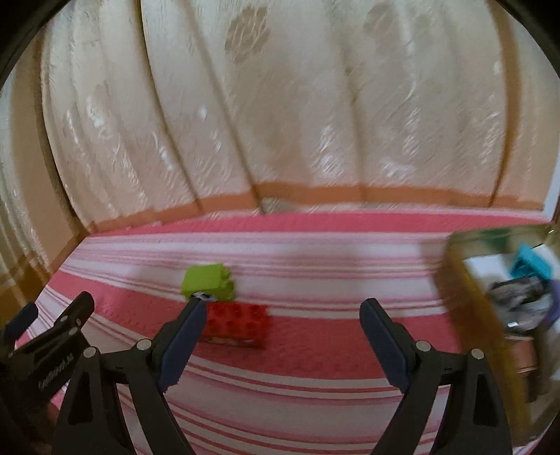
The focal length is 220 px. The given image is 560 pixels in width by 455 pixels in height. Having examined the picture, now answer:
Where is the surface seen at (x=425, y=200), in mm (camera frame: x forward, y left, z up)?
(276, -221, 63)

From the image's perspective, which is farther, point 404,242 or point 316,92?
point 404,242

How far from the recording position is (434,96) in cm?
17.2

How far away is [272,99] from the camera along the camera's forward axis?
0.735ft

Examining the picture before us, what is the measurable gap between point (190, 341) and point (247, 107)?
0.907ft

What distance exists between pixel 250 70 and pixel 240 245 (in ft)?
0.755

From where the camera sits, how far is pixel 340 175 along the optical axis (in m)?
0.269

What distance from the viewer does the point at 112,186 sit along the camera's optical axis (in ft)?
0.998

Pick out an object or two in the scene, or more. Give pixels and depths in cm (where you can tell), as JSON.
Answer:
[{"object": "gold-rimmed box", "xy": [465, 286]}, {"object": "red brick", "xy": [238, 323], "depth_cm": 15.3}, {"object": "teal block", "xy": [528, 265]}, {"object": "green block", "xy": [208, 284], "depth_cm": 17.6}]

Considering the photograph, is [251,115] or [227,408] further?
[251,115]

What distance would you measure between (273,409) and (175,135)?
0.310 metres

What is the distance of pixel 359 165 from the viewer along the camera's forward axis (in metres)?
0.261

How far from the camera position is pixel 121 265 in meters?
0.265

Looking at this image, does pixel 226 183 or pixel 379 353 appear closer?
pixel 379 353

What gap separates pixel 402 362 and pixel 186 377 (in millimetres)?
155

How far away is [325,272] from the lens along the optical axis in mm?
212

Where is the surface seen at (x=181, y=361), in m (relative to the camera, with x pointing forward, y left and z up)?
(0.074, 0.043, -0.051)

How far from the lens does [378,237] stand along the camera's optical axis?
0.243m
